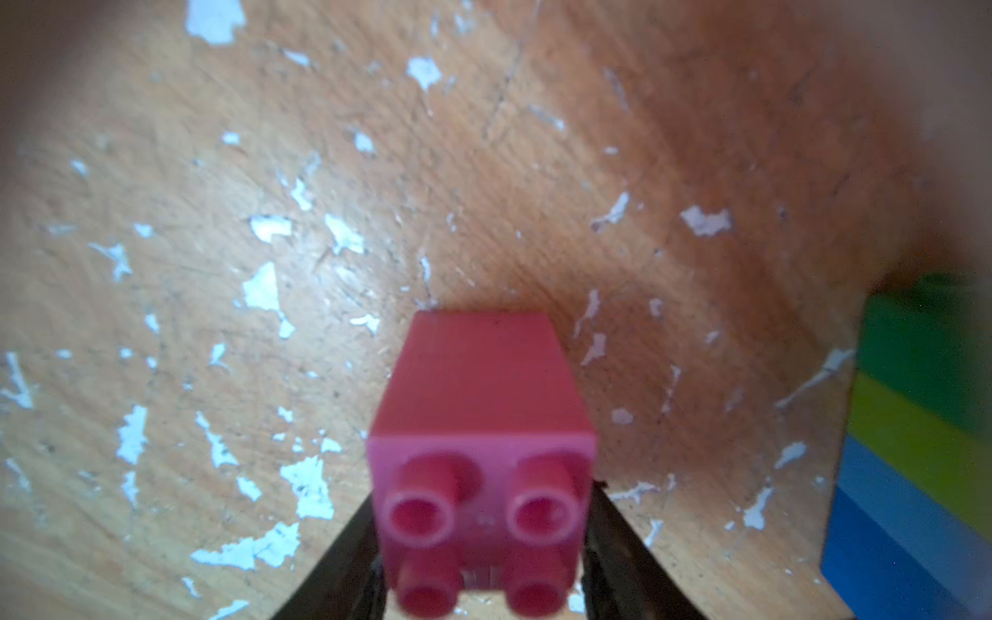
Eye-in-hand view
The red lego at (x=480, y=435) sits 6 centimetres from the gripper's fingertips.
